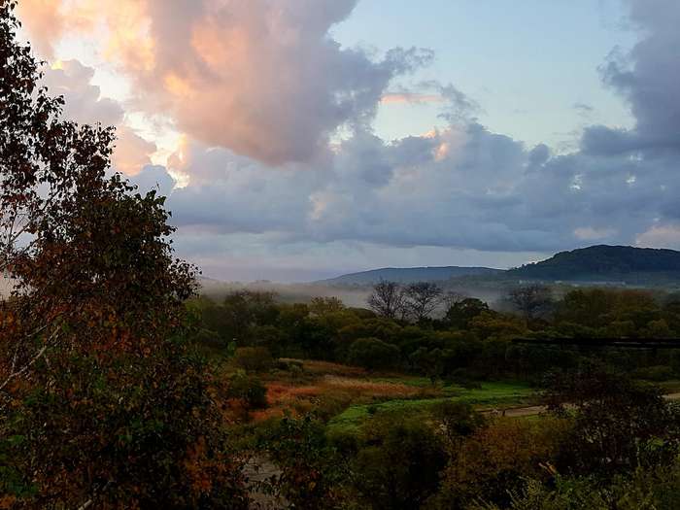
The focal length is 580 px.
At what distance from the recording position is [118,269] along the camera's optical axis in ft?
42.6

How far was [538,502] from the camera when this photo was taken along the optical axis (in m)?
17.4

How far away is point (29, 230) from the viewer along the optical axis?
12.8 metres

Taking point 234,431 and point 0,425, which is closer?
point 0,425

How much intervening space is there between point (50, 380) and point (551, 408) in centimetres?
2669

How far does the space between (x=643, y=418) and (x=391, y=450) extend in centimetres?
1231

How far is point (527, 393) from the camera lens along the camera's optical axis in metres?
64.1

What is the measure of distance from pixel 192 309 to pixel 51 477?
4.13m

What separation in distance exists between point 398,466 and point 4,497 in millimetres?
22887

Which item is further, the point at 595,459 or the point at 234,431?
the point at 234,431

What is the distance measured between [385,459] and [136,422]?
69.7 ft

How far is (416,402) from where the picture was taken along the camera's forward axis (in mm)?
56938

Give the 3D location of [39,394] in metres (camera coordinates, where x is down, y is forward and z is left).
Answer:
(2.40, 10.01, 5.16)

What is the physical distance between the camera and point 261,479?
1405 inches

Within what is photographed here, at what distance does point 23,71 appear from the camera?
12.4m

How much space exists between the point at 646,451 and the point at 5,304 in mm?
26462

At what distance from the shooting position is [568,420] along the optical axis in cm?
3059

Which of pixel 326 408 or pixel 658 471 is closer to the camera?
pixel 658 471

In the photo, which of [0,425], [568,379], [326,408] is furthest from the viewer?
[326,408]

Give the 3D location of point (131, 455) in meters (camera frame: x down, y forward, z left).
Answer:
(3.67, 10.69, 3.82)

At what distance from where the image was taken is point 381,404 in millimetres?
56688

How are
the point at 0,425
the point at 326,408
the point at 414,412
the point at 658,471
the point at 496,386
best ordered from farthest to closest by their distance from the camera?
the point at 496,386
the point at 326,408
the point at 414,412
the point at 658,471
the point at 0,425

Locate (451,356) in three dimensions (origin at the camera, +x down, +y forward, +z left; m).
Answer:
(13.58, 78.44, -14.95)
